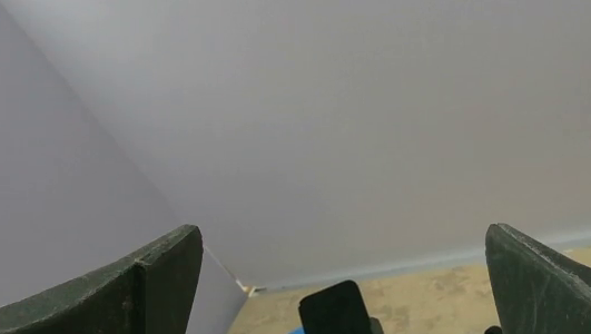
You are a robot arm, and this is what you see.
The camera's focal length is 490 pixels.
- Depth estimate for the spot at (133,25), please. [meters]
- I'd say 0.818 m.
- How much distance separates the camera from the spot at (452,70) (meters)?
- Its depth is about 0.639 m.
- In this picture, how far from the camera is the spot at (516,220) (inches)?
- Maybe 28.3 in.
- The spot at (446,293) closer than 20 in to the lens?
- no
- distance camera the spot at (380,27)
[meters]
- About 0.647 m from the camera.
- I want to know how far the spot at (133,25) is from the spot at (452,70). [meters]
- That's roughly 0.514 m.
